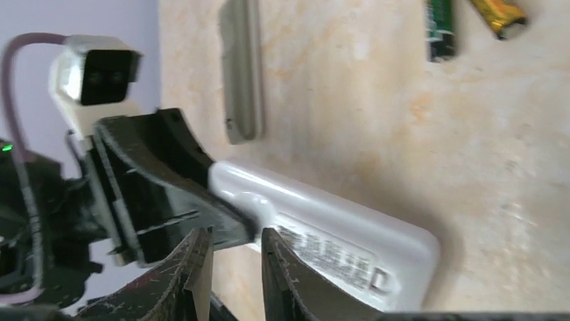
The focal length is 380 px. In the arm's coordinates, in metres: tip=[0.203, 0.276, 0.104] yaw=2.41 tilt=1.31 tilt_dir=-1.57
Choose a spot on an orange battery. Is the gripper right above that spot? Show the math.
Orange battery: pixel (503, 14)
Going straight down, the gripper lands at: (371, 224)
Gap right in the picture ≈ 0.046 m
Gap up in the picture ≈ 0.082 m
Picture right, in the arm's axes = (cos(yaw), sin(yaw)) = (cos(2.41), sin(2.41)) = (-0.744, 0.668)
Picture up, in the arm's axes = (-sin(yaw), cos(yaw)) = (-0.668, -0.744)
Move = gap right * picture right + gap up * picture up = 0.046 * (-0.744, 0.668) + 0.082 * (-0.668, -0.744) = (-0.089, -0.030) m
Target = tip + move = (0.203, 0.276) + (-0.089, -0.030) = (0.114, 0.246) m
Distance to move = sqrt((-0.089)^2 + (-0.030)^2) = 0.094 m
Lined up (within 0.02 m)? 0.094 >= 0.02, so no
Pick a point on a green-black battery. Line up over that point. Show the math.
Green-black battery: pixel (439, 13)
Going straight down, the gripper lands at: (371, 224)
Gap right in the picture ≈ 0.020 m
Gap up in the picture ≈ 0.092 m
Picture right, in the arm's axes = (cos(yaw), sin(yaw)) = (cos(2.41), sin(2.41)) = (-0.744, 0.668)
Picture up, in the arm's axes = (-sin(yaw), cos(yaw)) = (-0.668, -0.744)
Move = gap right * picture right + gap up * picture up = 0.020 * (-0.744, 0.668) + 0.092 * (-0.668, -0.744) = (-0.076, -0.055) m
Target = tip + move = (0.203, 0.276) + (-0.076, -0.055) = (0.127, 0.221) m
Distance to move = sqrt((-0.076)^2 + (-0.055)^2) = 0.094 m
Lined up to begin with (within 0.02 m)? 0.094 >= 0.02, so no
